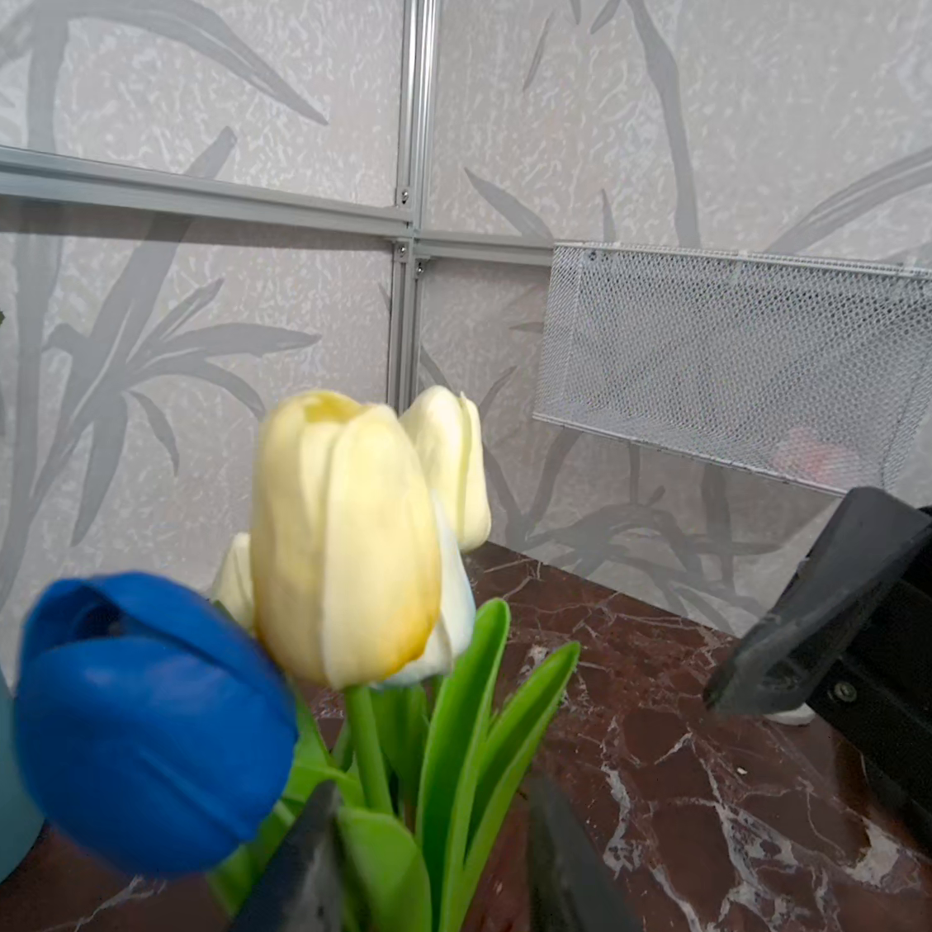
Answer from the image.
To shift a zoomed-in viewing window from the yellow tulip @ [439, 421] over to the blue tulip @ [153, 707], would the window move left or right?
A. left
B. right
A. left
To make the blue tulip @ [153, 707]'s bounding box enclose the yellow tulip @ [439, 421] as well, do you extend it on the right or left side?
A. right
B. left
A. right
